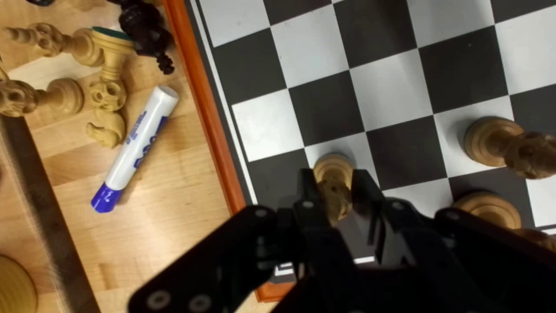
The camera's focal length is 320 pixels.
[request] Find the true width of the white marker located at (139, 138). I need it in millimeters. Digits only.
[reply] 17
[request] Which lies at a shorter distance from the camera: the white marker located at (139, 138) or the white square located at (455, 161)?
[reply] white square
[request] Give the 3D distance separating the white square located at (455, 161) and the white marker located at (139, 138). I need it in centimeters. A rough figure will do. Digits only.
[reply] 22
